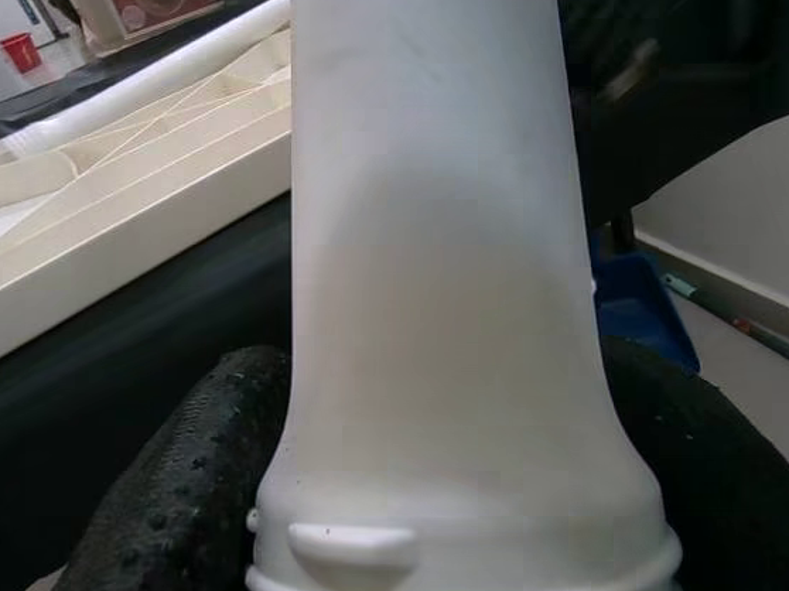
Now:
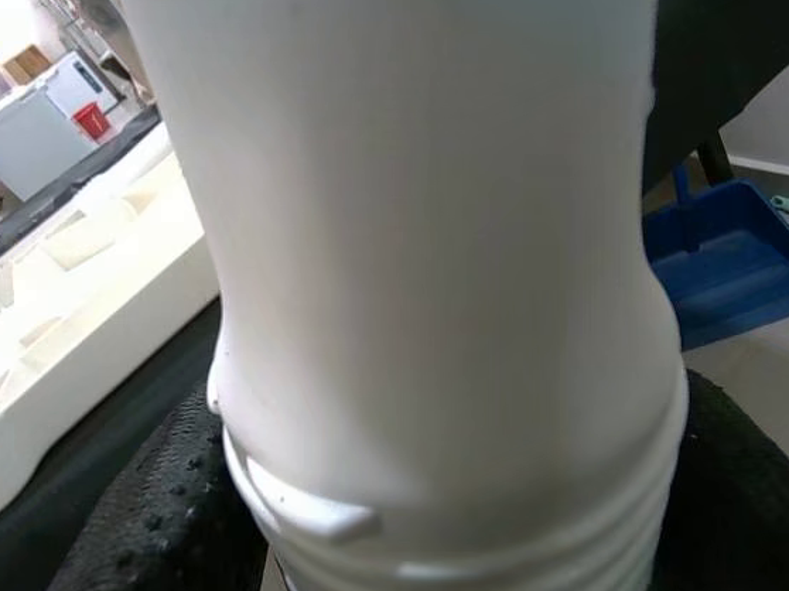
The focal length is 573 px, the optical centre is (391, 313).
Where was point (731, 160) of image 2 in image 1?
[636, 234]
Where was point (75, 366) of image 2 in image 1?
out of view
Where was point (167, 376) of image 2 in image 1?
[90, 338]
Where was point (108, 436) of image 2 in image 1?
[17, 386]
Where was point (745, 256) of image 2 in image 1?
[635, 323]
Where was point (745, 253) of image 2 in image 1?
[635, 320]
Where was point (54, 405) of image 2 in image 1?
out of view
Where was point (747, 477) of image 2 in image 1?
on the gripper
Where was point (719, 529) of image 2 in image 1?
on the gripper
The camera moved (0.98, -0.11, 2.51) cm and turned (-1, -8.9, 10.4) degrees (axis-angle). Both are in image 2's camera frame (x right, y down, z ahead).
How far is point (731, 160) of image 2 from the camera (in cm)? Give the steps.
Match in image 1: (636, 234)
Lens distortion: small
With the camera's turn undone = (636, 234) rotated by (1, 8.9, -10.4) degrees = (729, 162)
Parallax in x = 729 − 731 = -2 px, too small to triangulate
Depth ≈ 106.0 cm
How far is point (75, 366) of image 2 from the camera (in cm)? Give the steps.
Match in image 1: out of view, so can't triangulate
Depth ≈ 30.0 cm
